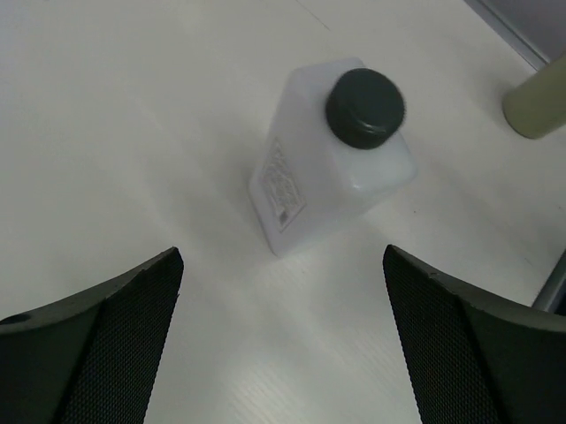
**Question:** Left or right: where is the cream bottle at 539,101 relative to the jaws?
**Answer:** right

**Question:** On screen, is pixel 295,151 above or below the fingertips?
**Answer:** Above.

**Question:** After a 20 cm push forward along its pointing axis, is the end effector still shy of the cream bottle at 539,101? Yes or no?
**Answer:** Yes.

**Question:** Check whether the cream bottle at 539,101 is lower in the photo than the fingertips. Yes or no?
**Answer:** No.

